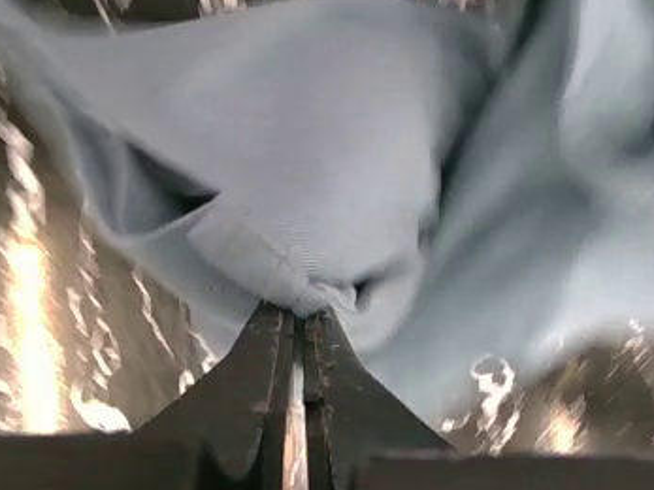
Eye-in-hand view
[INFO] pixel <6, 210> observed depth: 36.9 centimetres
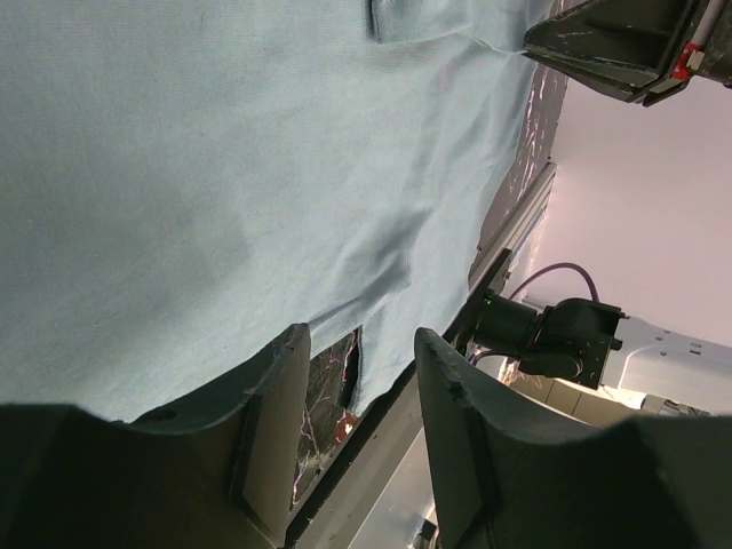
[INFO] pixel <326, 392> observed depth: 27.5 centimetres
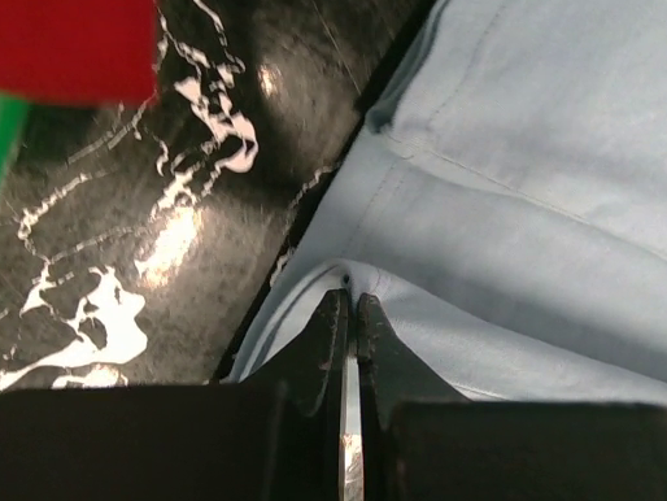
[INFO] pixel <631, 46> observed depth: 16.9 centimetres
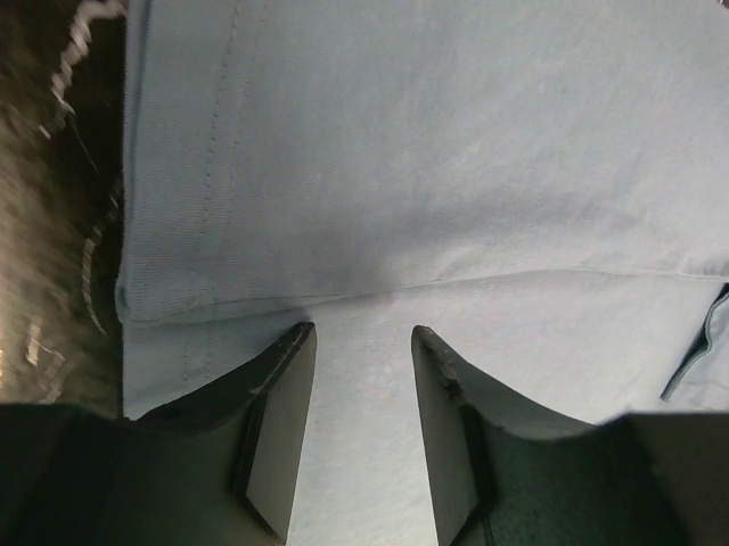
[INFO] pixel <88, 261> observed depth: 11.0 centimetres
